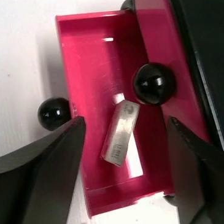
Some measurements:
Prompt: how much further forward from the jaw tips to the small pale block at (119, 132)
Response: 0.020 m

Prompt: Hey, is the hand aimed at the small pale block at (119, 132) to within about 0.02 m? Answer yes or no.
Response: no

